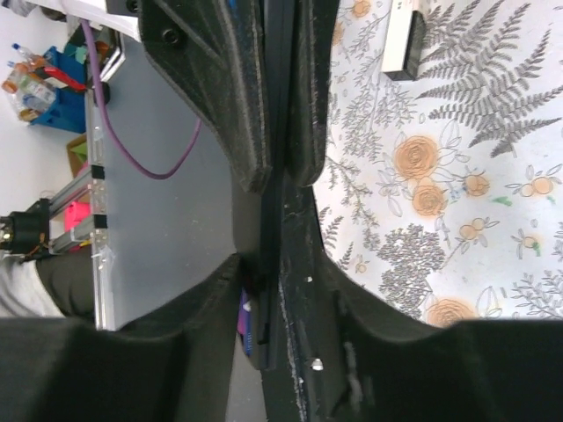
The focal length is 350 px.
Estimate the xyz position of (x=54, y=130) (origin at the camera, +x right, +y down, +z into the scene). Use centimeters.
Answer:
(-143.9, -53.3, 216.1)

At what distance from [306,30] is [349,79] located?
287 millimetres

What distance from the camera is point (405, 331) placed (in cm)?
6.7

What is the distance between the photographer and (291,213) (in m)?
0.404

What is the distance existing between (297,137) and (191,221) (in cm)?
44.2

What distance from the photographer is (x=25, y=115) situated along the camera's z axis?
2.026 m

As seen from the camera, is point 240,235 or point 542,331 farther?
point 240,235

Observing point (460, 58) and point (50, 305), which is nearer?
point (460, 58)

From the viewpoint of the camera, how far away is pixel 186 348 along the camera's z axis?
0.202 ft

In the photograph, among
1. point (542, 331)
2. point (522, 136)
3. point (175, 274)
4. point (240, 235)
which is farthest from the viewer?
point (175, 274)

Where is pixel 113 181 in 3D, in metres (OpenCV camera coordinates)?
(-0.346, -0.068, 0.705)

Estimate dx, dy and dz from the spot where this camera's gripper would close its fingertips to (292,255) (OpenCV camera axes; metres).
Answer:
(0.014, 0.027, 0.249)

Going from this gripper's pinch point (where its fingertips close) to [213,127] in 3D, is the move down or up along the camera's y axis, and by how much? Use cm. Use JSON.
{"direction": "up", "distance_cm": 4.8}

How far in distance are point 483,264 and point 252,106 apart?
0.256m

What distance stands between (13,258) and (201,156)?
65.6 centimetres

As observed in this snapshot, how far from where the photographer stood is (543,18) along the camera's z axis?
10.19 inches

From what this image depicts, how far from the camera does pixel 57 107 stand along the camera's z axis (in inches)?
78.92

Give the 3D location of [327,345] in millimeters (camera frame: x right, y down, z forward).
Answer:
(14, 40, 106)

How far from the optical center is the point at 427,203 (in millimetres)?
304

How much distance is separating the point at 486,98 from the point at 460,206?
0.297ft

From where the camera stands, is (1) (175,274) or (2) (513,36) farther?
(1) (175,274)

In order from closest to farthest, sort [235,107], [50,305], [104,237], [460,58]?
[235,107] < [460,58] < [104,237] < [50,305]

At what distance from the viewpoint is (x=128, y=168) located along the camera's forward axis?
0.668 metres

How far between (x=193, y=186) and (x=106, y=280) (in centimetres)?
32.4

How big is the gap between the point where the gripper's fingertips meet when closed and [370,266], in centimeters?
20.8

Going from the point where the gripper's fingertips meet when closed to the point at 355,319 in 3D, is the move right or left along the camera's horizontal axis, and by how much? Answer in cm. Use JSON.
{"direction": "right", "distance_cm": 1.8}

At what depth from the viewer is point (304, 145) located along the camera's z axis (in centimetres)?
10.4
